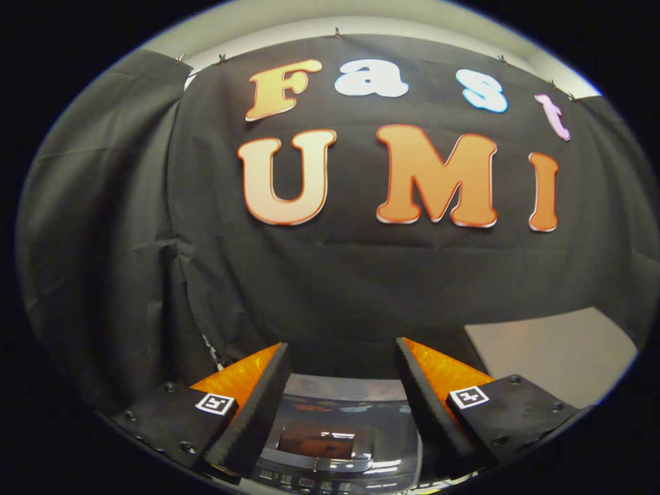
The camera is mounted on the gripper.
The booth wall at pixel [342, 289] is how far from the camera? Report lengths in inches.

25.9 inches

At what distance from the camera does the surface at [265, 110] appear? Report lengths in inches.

23.2 inches

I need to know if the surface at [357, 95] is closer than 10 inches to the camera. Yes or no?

No

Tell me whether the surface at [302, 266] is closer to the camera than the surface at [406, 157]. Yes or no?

No

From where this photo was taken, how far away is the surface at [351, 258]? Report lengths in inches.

25.0 inches

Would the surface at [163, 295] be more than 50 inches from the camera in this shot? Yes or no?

No

